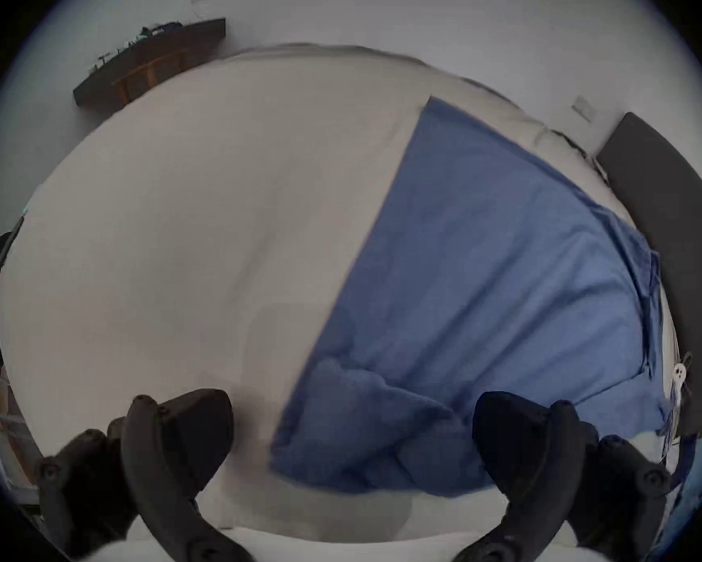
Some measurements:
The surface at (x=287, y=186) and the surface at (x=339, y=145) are 2.7 in apart.
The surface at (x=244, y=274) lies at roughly 4.4 in from the camera.
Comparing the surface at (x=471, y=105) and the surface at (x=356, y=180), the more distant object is the surface at (x=471, y=105).
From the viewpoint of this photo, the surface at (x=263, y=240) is 4.8 in away.
